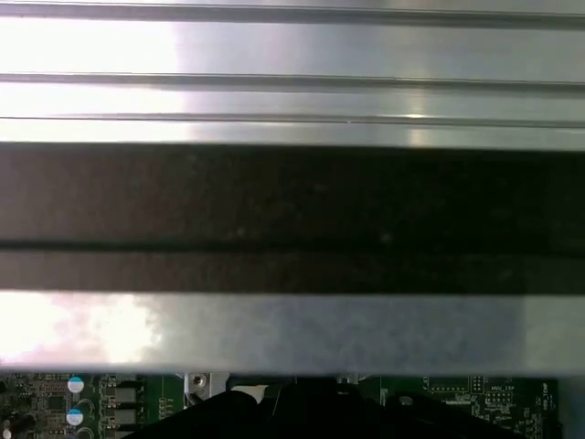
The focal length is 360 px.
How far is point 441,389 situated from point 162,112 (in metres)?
0.209

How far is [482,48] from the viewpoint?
0.676 ft

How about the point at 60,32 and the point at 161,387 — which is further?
the point at 60,32

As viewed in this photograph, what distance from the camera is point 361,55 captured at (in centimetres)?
20.5

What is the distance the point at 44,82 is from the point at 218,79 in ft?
0.327

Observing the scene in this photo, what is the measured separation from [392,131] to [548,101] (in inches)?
3.71

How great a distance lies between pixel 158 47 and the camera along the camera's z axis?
203 millimetres

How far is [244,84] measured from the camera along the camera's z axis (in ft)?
0.673

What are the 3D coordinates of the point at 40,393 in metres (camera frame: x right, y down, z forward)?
(-0.122, 0.083, 0.175)

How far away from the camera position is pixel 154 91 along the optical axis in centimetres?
20.5

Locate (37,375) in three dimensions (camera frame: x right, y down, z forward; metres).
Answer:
(-0.123, 0.074, 0.175)

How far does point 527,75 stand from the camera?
0.207m

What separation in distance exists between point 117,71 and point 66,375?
0.163 metres

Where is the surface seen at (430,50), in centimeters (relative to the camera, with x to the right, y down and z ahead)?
(8.0, -9.8, 20.5)

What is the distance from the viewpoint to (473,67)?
0.206 m

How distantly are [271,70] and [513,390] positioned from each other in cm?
21.0

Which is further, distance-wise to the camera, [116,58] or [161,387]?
[116,58]

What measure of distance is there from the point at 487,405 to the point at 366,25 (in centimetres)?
21.2

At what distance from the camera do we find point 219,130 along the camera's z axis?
207 millimetres

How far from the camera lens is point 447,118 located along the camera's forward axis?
208 millimetres

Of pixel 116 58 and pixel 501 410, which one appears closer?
pixel 501 410
